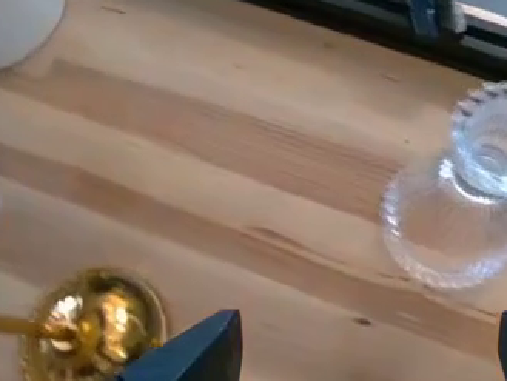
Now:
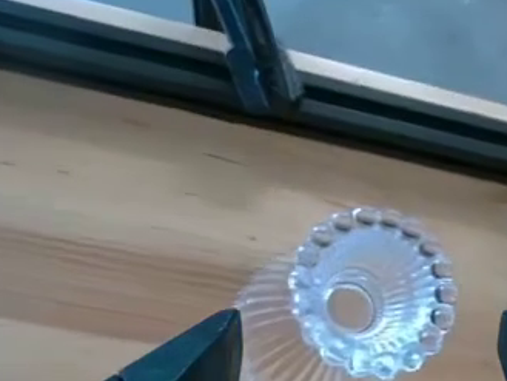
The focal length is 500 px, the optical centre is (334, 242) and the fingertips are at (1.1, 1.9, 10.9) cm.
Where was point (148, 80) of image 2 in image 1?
[345, 13]
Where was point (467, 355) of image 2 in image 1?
out of view
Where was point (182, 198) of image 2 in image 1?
[359, 105]
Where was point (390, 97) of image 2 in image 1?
out of view
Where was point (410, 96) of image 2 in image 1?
out of view
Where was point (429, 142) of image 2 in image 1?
out of view
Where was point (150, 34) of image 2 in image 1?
out of view
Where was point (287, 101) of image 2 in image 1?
[451, 34]
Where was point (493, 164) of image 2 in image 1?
out of view
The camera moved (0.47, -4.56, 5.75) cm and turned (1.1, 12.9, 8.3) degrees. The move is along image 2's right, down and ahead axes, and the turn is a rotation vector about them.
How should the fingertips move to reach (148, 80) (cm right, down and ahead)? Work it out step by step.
Same point in image 1: (345, 13)
Lens distortion: small
Without the rotation = (345, 13) rotated by (-1.1, -12.9, -8.3) degrees = (198, 27)
Disparity in y = 27 - 80 = -53 px
Pixels from centre = 27 - 242 = -215 px
Depth = (focal length × move down - pixels from centre × move ahead) / disparity = (500 × (-4.56) - (-215) × 5.75) / (-53) = (-2280 - (-1236.25)) / (-53) = -1043.75 / (-53) = 19.7 cm
Right of the camera = (x - centre x) × depth / focal length = (148 - 334) × 19.7 / 500 = -7.3 cm
Down from the camera = (y - centre y) × depth / focal length = (80 - 242) × 19.7 / 500 = -6.4 cm
From the fingertips = (right, down, depth) - fingertips = (-7.3, -6.4, 19.7) - (1.1, 1.9, 10.9) = (-8.4, -8.3, 8.8) cm
Between the fingers? no
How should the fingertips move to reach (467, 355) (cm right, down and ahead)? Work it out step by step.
Same point in image 1: out of view, so can't triangulate
Estimated depth ≈ 20.1 cm
Right of the camera = (x - centre x) × depth / focal length = (467 - 334) × 20.1 / 500 = 5.3 cm
Down from the camera = (y - centre y) × depth / focal length = (355 - 242) × 20.1 / 500 = 4.5 cm
From the fingertips = (right, down, depth) - fingertips = (5.3, 4.5, 20.1) - (1.1, 1.9, 10.9) = (4.2, 2.6, 9.2) cm
Between the fingers? no
